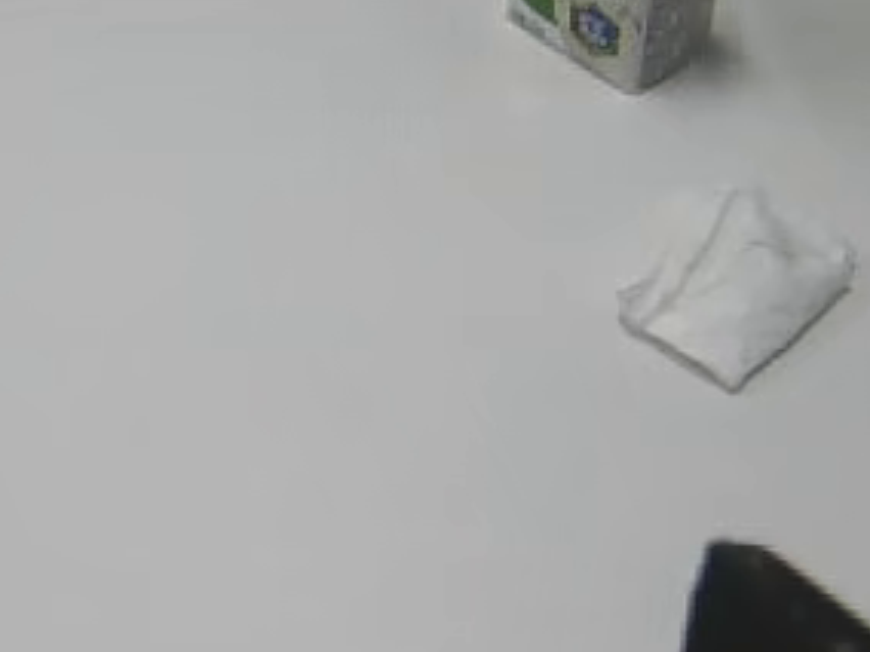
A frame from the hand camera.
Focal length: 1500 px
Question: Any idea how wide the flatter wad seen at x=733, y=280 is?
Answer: My estimate is 5.2 centimetres.

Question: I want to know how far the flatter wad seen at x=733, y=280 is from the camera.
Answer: Roughly 42.8 centimetres.

